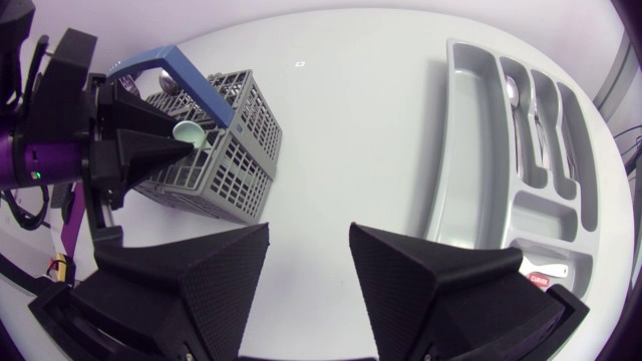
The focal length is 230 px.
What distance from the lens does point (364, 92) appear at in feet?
1.085

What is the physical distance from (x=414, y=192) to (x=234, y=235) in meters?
0.217

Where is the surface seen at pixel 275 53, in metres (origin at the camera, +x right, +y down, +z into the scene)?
(-0.079, -0.251, 0.447)

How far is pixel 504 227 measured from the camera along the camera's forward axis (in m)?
0.159

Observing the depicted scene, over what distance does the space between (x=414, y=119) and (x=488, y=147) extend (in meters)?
0.112

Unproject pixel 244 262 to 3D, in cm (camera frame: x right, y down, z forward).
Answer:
(-2.8, 3.9, 8.6)

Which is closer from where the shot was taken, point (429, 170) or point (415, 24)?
point (429, 170)

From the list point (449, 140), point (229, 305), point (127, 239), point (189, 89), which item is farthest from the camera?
point (127, 239)

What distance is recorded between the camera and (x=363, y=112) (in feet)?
1.026

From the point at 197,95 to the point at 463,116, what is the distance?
0.326 m

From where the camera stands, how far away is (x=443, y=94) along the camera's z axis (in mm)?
294

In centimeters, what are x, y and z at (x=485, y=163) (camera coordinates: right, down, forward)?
(22.0, -0.6, 22.9)

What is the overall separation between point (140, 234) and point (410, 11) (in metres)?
0.765

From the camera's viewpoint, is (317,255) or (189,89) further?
(317,255)

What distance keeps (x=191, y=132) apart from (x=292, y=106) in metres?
0.199

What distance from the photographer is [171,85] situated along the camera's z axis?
0.772ft

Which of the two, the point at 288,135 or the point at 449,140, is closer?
the point at 449,140

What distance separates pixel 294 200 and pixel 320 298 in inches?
4.75

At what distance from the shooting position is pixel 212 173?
179mm

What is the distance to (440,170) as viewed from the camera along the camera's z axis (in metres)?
0.203

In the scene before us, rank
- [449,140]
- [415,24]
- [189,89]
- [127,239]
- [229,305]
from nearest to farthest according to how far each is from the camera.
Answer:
[229,305] → [189,89] → [449,140] → [127,239] → [415,24]

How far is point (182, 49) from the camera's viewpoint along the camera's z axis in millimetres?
668

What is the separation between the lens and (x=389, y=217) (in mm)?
238
